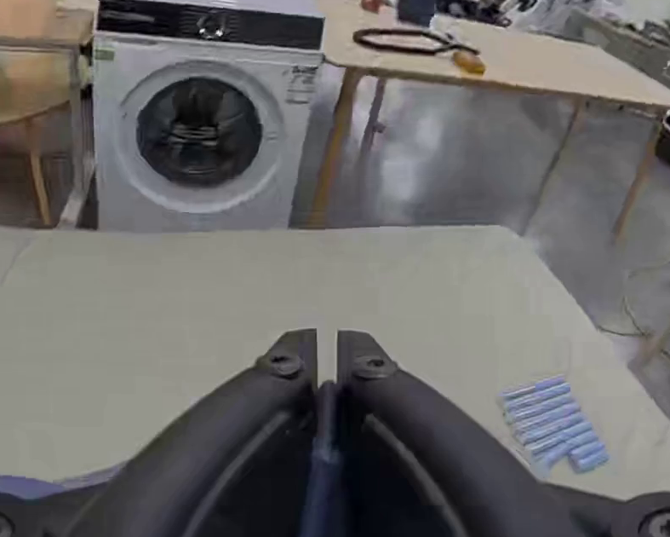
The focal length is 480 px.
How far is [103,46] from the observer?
3.249 feet

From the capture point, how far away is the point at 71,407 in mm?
551

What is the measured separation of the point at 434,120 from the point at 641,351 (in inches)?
76.57

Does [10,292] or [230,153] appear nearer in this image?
[10,292]

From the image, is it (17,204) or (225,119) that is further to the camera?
(17,204)

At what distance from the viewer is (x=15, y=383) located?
1.791ft

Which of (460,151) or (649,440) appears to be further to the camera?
(460,151)

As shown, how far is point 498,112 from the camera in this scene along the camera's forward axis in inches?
131.92

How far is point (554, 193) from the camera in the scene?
253.0 centimetres

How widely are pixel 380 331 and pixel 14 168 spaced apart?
1.626m

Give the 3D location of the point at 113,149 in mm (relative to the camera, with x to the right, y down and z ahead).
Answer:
(-602, -295, 1195)

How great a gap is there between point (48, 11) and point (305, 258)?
1.044 metres

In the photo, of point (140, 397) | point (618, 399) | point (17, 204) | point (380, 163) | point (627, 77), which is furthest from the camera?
point (380, 163)

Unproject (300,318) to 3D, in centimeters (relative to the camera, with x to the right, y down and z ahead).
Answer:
(-5.2, 7.7, 74.6)

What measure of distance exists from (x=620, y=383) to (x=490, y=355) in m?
0.245

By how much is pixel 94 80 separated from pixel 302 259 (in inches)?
28.63

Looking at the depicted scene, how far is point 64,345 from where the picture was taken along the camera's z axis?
60.9 centimetres

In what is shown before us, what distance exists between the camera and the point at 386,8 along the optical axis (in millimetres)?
1736

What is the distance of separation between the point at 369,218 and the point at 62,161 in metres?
1.314

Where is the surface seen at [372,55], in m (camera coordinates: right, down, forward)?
(0.109, -0.588, 1.258)

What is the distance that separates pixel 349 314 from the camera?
2.541 feet

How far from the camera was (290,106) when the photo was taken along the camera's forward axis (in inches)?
48.61

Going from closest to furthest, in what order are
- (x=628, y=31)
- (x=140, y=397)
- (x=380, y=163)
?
(x=140, y=397)
(x=380, y=163)
(x=628, y=31)
